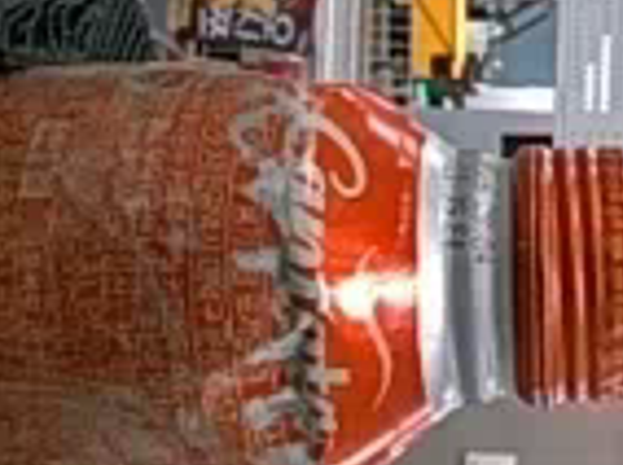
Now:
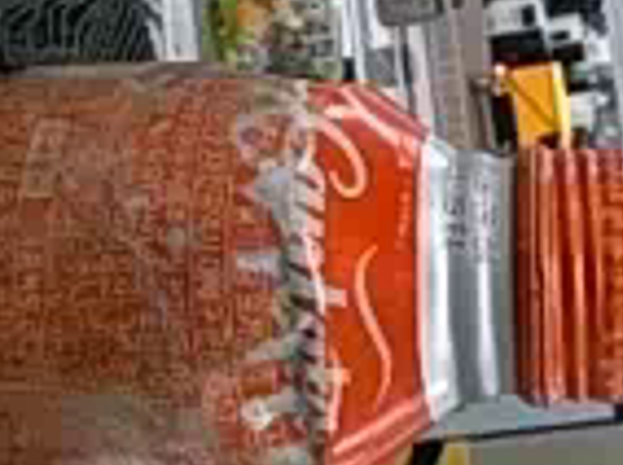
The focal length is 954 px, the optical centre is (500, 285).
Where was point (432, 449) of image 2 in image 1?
hidden
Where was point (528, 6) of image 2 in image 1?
out of view
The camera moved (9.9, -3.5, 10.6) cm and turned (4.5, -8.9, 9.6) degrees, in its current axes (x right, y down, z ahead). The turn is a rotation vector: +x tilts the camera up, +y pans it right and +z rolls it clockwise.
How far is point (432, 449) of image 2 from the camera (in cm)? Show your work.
Same point in image 1: hidden, so can't triangulate
Estimated depth ≈ 227.7 cm
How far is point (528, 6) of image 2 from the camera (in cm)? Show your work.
Same point in image 1: out of view, so can't triangulate
Estimated depth ≈ 863.0 cm
